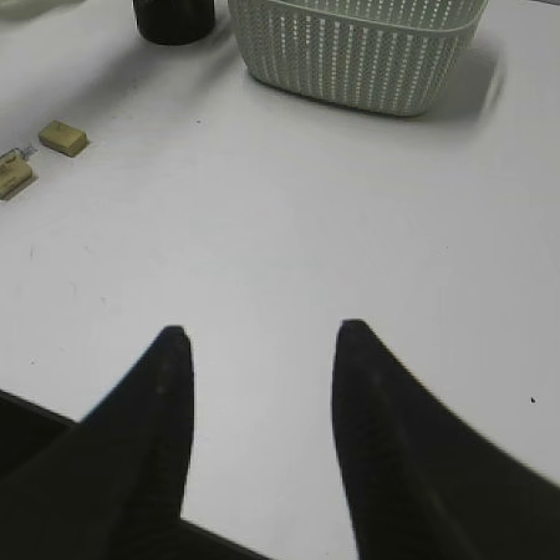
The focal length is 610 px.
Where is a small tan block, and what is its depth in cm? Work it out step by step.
Location: (62, 138)
Edge pixels: (43, 130), (83, 146)
Size in pixels = √((83 - 43)² + (146 - 130)²) = 43 px
Physical size ≈ 3.6 cm
Depth = focal length × physical size / size in pixels = 610 × 3.6 / 43 = 51.1 cm
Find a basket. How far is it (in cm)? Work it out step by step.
Location: (372, 39)
Edge pixels: (238, 41), (469, 41)
Size in pixels = 469 - 238 = 231 px
Physical size ≈ 18.5 cm
Depth = focal length × physical size / size in pixels = 610 × 18.5 / 231 = 48.9 cm
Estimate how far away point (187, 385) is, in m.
0.108
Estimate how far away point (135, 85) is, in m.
0.544
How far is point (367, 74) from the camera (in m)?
0.474
